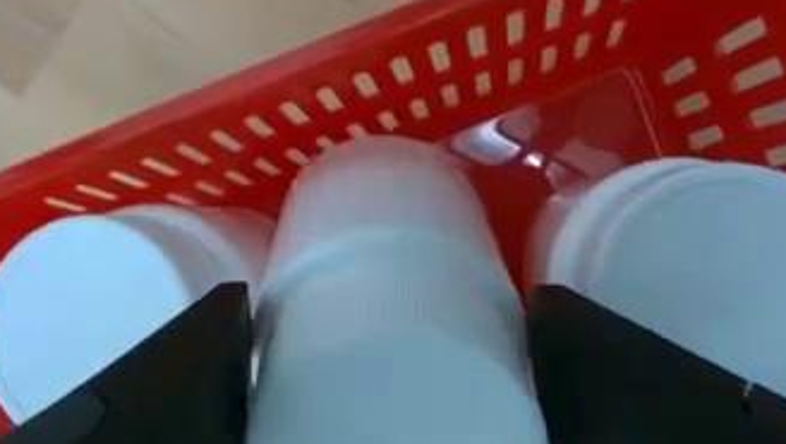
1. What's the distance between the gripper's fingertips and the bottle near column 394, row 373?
Approximately 2.4 centimeters.
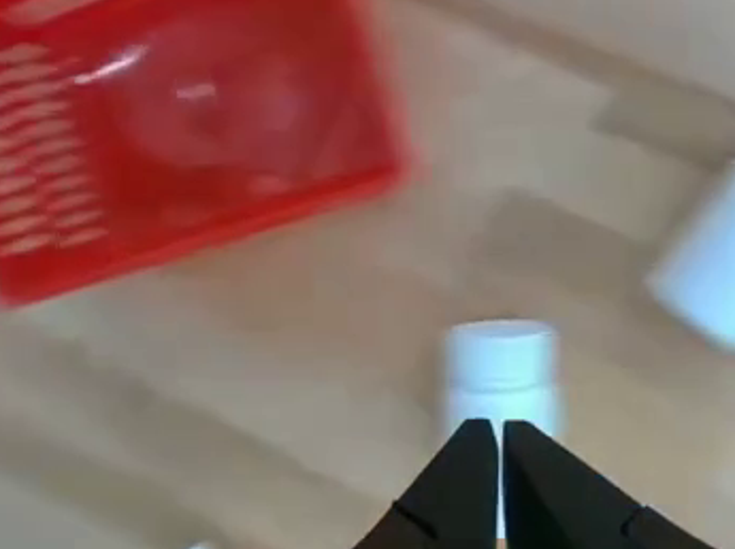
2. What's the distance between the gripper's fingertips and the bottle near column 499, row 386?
Approximately 12.0 centimeters.
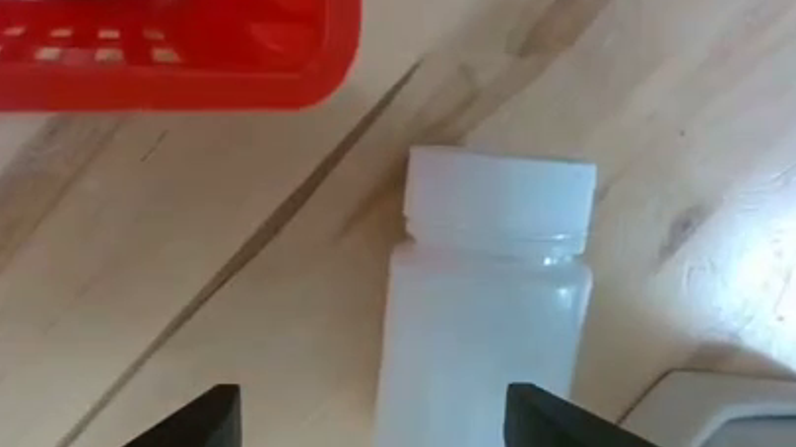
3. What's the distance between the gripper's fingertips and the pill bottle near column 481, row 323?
Approximately 2.5 centimeters.
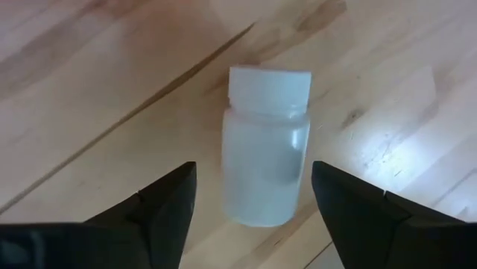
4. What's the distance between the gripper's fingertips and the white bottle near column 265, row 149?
Approximately 1.4 centimeters.
